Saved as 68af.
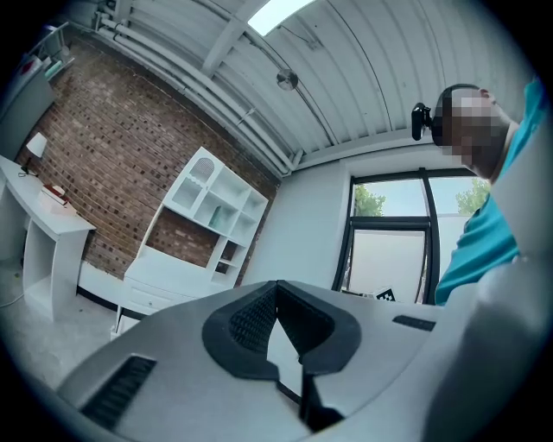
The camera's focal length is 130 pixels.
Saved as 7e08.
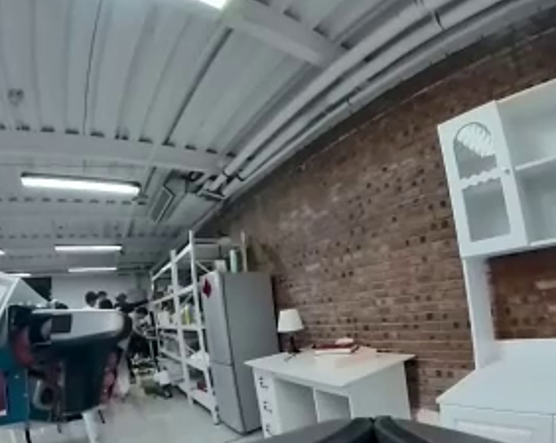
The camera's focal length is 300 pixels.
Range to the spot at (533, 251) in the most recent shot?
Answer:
About 1.04m
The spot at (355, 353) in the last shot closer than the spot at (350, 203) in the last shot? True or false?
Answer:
True
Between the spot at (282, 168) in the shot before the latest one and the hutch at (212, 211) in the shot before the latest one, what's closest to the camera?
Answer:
The hutch at (212, 211) in the shot before the latest one
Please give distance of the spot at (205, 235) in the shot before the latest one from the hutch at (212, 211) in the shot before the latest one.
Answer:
About 0.30m
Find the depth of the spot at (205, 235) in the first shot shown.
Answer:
About 1.43m
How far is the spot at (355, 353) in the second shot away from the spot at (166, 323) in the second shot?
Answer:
About 3.64m
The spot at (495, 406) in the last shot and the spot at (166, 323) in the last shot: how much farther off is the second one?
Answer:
About 3.87m
